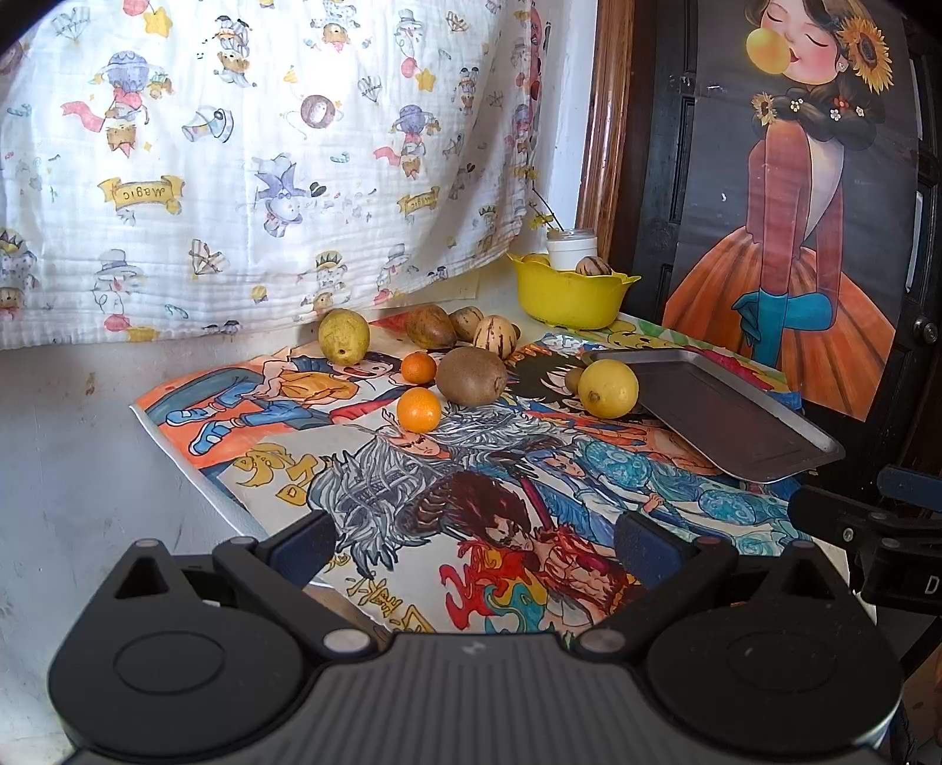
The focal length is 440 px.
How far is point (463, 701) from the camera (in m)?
0.047
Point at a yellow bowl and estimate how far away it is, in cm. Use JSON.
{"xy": [568, 297], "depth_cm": 63.4}
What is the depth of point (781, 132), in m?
0.654
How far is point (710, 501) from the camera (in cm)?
27.6
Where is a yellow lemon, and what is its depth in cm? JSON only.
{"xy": [607, 388], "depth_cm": 37.1}
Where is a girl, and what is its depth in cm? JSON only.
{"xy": [794, 235], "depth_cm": 73.0}
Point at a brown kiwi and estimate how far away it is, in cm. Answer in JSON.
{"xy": [471, 375], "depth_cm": 36.1}
